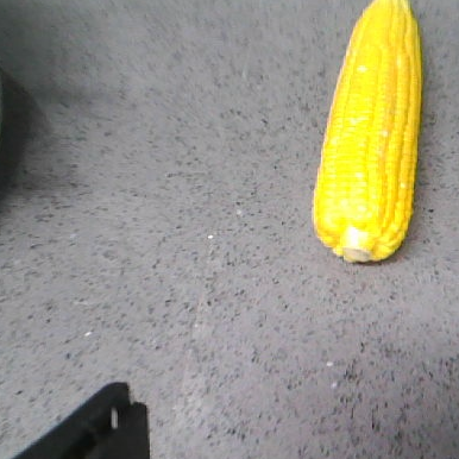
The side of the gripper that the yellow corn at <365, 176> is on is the right.
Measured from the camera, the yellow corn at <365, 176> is 0.283 metres away.
